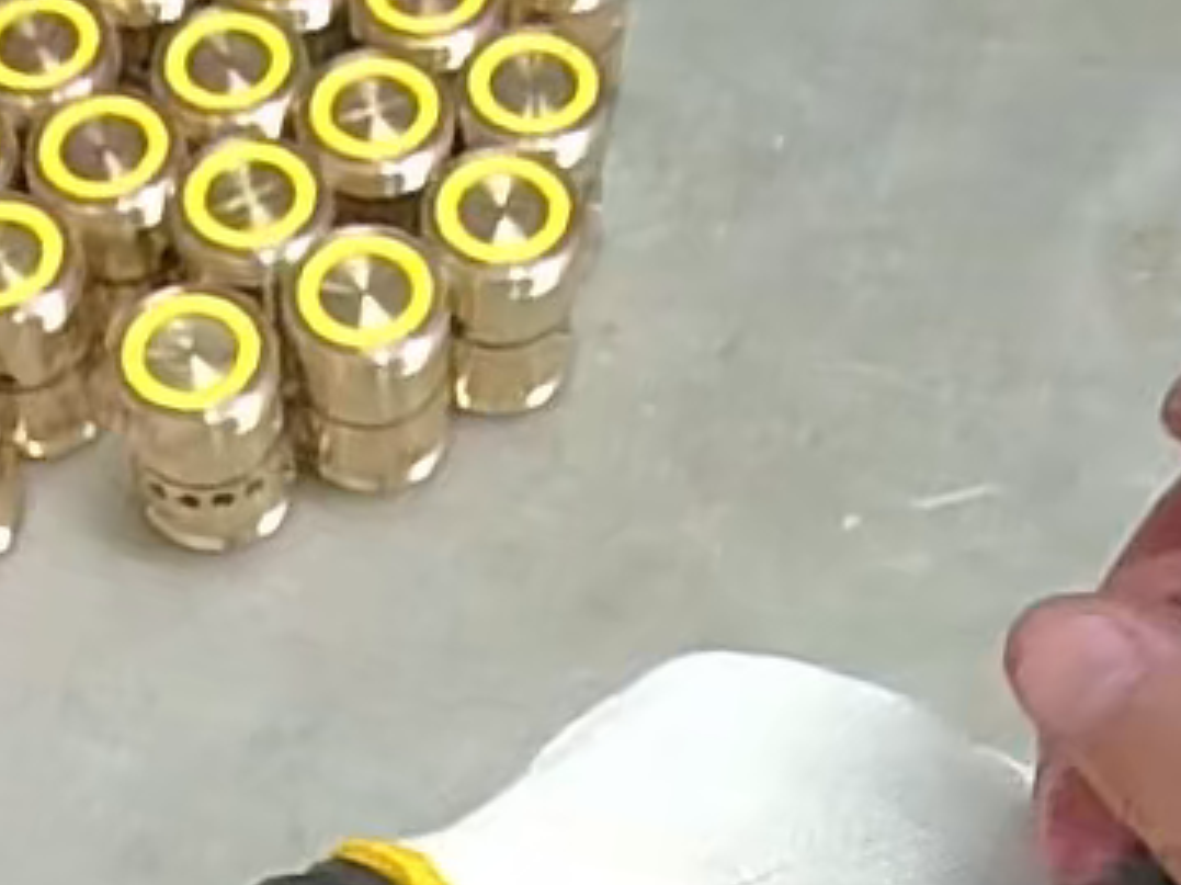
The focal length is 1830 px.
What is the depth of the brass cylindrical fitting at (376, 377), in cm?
44.9
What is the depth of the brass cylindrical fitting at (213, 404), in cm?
44.4
